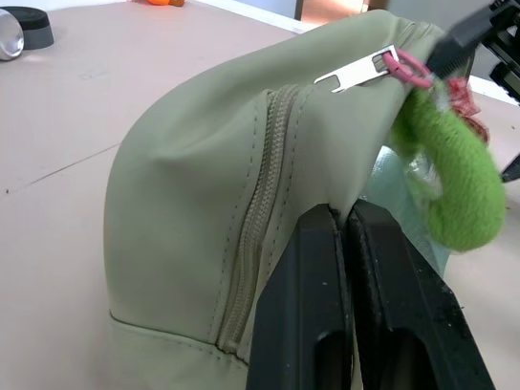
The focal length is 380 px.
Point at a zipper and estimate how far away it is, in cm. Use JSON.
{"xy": [281, 100], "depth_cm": 10.8}
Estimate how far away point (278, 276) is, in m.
0.067
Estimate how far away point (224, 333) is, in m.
0.122
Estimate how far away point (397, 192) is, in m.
0.129
